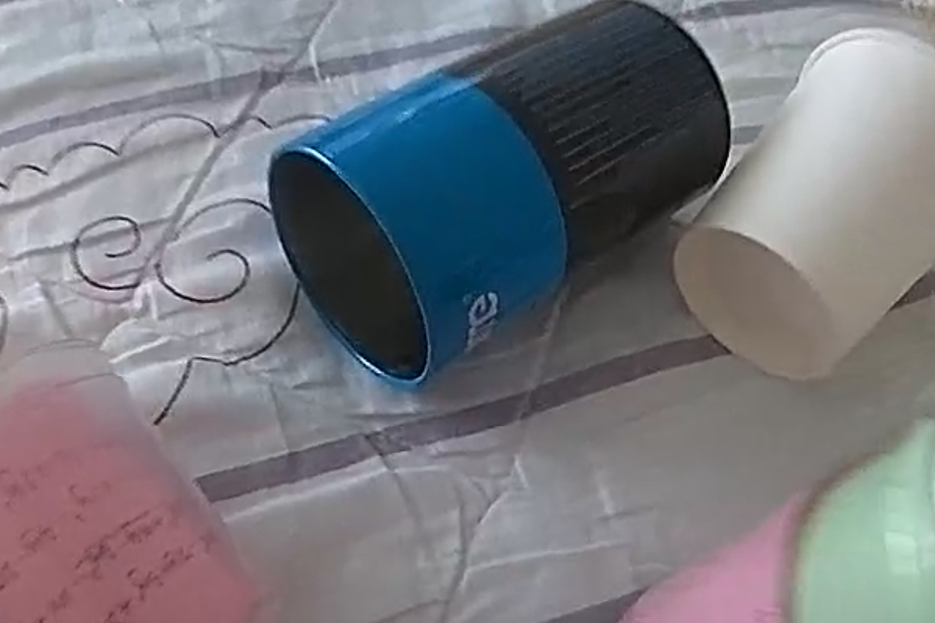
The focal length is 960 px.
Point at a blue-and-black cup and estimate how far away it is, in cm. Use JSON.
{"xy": [445, 205], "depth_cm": 19.8}
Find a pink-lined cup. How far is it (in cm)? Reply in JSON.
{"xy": [46, 530], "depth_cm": 15.4}
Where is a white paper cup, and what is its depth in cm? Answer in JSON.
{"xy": [870, 177], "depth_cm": 23.2}
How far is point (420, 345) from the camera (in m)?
0.227
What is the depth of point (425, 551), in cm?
22.6
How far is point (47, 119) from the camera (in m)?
0.243
